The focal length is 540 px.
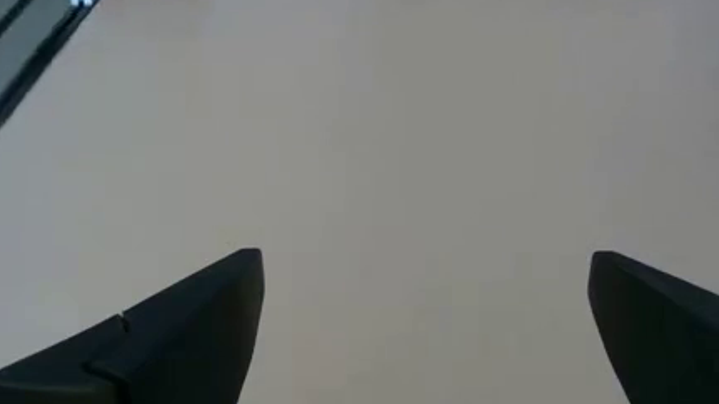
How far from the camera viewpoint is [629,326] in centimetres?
9.0

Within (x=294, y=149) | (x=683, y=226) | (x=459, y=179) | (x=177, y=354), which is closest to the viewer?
(x=177, y=354)

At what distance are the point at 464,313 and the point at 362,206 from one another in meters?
0.076

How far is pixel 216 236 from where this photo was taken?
27.7 cm

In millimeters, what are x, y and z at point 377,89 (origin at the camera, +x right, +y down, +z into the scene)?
(11, -68, 319)

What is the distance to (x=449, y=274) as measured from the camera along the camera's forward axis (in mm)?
237

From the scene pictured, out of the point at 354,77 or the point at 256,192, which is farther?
the point at 354,77

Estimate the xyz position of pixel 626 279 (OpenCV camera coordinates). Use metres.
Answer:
(0.046, 0.013, 0.091)

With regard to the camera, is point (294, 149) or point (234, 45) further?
point (234, 45)

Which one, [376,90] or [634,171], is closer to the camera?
[634,171]

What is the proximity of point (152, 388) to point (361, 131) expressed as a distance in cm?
24.5

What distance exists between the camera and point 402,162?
0.923 feet

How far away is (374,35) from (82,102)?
0.673 feet

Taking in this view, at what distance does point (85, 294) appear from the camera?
0.271 metres

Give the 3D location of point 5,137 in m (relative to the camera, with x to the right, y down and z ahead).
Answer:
(-0.235, -0.043, 0.361)

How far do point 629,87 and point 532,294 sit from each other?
136 millimetres

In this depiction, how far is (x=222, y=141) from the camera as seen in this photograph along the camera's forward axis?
1.046 ft

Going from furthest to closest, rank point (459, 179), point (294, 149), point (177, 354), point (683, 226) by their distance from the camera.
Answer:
point (294, 149) > point (459, 179) > point (683, 226) > point (177, 354)

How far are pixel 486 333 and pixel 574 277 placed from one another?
45 millimetres

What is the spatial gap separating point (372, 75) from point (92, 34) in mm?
244

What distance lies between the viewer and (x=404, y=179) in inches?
10.79

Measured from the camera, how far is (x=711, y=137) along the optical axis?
0.826ft

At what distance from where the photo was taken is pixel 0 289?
284 millimetres
